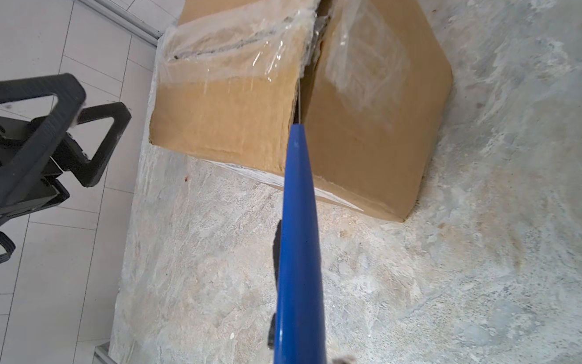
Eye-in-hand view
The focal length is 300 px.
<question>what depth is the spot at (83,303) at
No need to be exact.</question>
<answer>0.66 meters or so.</answer>
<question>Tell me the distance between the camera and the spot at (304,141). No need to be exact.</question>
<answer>Its depth is about 0.11 meters.</answer>
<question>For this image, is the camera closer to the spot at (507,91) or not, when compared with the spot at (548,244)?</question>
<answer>no</answer>
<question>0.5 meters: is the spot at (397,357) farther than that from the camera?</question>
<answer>no</answer>
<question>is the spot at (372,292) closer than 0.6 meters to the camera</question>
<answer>yes</answer>
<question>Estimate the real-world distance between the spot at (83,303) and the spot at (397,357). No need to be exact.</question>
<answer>approx 0.71 meters</answer>
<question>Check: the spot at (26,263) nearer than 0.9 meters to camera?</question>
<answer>yes</answer>
